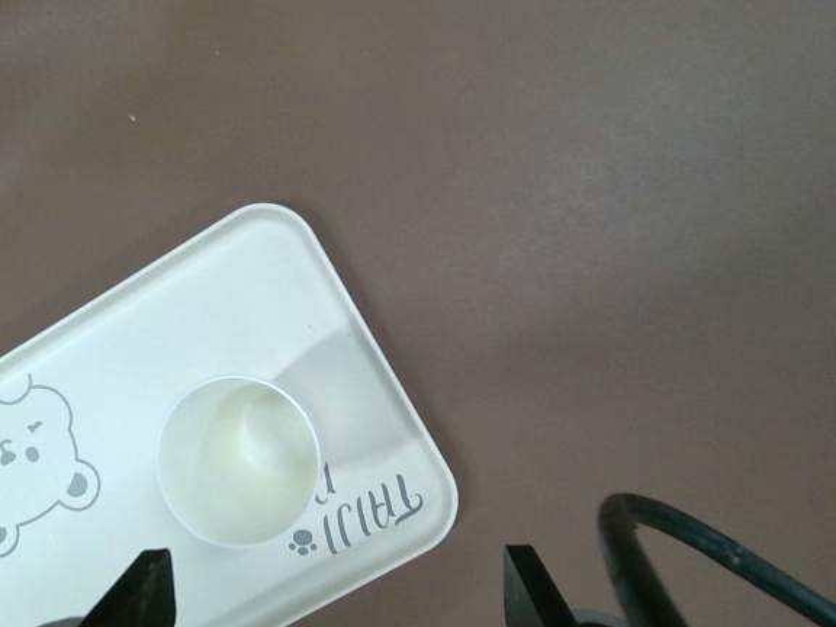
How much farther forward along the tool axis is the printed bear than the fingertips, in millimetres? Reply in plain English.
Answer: 184 millimetres forward.
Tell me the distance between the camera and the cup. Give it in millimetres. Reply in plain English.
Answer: I'd say 334 millimetres.
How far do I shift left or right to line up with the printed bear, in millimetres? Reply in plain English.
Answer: Looks like 214 millimetres to the left.
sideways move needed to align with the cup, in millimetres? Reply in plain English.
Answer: From here, 67 millimetres to the left.
